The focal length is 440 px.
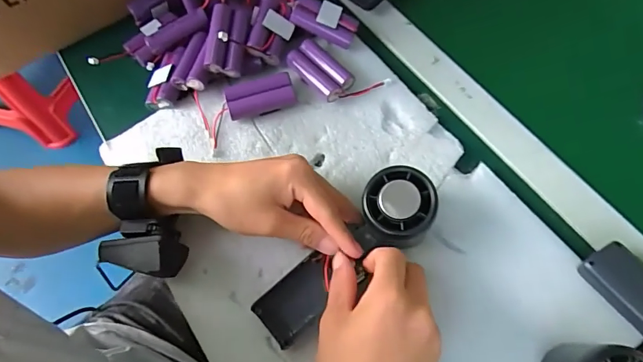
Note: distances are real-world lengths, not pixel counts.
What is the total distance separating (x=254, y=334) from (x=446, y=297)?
6.00 inches

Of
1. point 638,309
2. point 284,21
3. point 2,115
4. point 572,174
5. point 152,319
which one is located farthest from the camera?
point 2,115

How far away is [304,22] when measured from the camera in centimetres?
44.2

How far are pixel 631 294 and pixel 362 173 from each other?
22.5 cm

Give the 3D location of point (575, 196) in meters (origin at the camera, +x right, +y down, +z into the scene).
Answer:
(0.225, 0.014, 0.389)

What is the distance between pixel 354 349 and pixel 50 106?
121.8 cm

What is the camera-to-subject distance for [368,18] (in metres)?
0.476

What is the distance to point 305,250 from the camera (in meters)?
0.364

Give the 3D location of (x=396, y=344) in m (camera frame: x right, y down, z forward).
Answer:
(0.043, 0.093, 0.252)

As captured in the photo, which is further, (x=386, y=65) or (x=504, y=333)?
(x=386, y=65)

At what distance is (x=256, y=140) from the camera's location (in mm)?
415

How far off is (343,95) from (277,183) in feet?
0.479

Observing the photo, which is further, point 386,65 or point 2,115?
point 2,115

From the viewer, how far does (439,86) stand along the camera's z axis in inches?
17.51

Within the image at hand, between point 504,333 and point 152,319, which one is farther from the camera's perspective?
point 152,319

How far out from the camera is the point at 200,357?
1.734 feet

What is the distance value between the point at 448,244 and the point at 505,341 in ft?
0.272

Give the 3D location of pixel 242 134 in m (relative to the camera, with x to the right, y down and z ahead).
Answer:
(-0.075, -0.044, 0.418)

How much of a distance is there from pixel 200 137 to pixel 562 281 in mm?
337

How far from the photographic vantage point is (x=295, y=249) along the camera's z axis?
36.4cm

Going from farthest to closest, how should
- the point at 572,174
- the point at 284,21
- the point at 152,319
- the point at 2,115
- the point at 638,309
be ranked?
the point at 2,115
the point at 152,319
the point at 284,21
the point at 572,174
the point at 638,309

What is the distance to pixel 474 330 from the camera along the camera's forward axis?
331 mm

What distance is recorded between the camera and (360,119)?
0.420m
